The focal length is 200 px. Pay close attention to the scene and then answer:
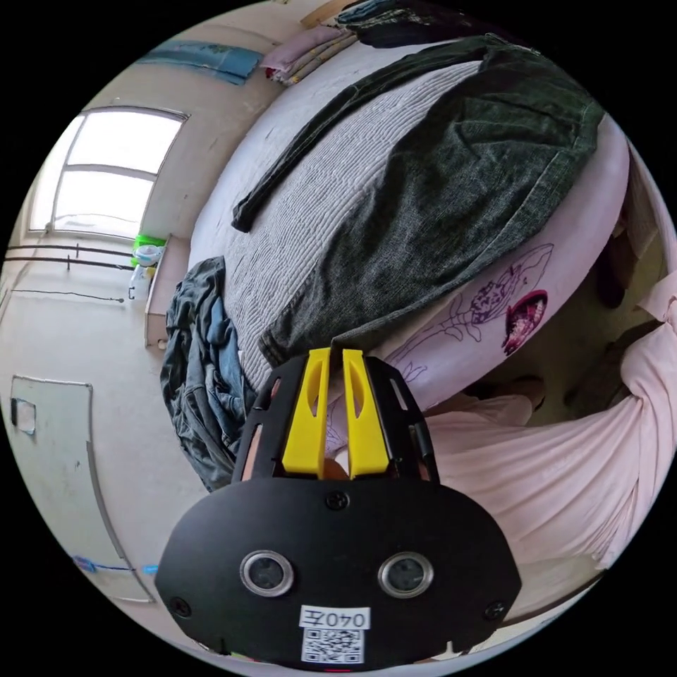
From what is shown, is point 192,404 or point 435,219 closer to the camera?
point 435,219

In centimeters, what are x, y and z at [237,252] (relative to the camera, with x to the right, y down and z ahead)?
(-28.6, -25.9, 47.0)

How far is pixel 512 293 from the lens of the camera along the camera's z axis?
0.117 meters

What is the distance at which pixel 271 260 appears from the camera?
0.319 m

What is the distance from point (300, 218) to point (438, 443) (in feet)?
1.162

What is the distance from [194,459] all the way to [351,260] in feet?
1.876

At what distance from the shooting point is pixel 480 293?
0.438 ft

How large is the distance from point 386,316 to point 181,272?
1.944 meters

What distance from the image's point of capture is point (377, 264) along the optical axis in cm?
17.9

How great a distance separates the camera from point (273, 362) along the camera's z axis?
25.4 centimetres

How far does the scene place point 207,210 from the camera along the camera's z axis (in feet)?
3.977

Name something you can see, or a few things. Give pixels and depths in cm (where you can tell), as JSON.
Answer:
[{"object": "green-capped bottle", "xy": [144, 250]}, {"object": "grey quilted cover", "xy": [310, 204], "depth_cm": 25.7}, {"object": "window", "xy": [106, 169]}]

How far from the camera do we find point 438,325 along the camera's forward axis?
0.156m

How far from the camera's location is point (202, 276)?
0.555 metres

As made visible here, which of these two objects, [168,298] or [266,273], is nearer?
[266,273]

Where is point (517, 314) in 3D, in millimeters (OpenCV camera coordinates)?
(137, -25, 117)

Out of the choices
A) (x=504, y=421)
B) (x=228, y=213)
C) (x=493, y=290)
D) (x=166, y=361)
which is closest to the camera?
(x=493, y=290)

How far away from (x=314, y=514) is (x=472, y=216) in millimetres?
209
